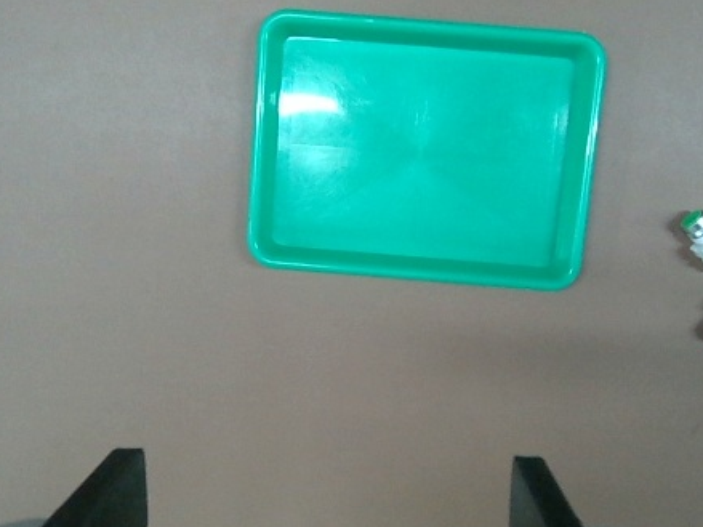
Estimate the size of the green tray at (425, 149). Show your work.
True span ≈ 33.6 cm
Edges: (255, 135), (593, 164)
Span in the image = √((593 - 255)² + (164 - 135)²) = 339 px
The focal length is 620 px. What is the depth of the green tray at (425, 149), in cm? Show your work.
Distance = focal length × true span / span in the image = 620 × 33.6 / 339 = 61.5 cm
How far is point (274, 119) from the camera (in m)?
0.626
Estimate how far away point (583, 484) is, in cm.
68.1
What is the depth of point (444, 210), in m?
0.640
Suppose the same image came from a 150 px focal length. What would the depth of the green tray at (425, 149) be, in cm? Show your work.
Distance = focal length × true span / span in the image = 150 × 33.6 / 339 = 14.9 cm
